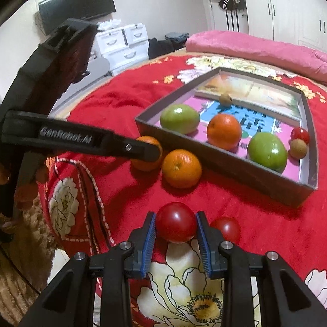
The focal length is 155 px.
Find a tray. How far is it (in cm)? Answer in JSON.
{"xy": [218, 163], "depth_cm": 15.2}
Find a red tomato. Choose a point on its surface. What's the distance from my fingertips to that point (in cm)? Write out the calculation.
Where the fingertips would meet: pixel (178, 218), depth: about 12.9 cm
Red tomato: pixel (176, 221), depth: about 10.2 cm
Forward = object depth - fingertip depth = 10.2 - 12.9 = -2.7 cm
Right of the fingertips: about -0.2 cm
Down from the fingertips: about -0.6 cm
Straight-line distance = sqrt(forward^2 + right^2 + down^2) = sqrt((-2.7)^2 + (-0.2)^2 + (-0.6)^2) = 2.8 cm
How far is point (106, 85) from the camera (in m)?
0.410
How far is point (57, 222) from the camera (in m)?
0.174
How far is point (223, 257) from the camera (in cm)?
6.9
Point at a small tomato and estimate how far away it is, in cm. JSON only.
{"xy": [300, 134], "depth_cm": 15.0}
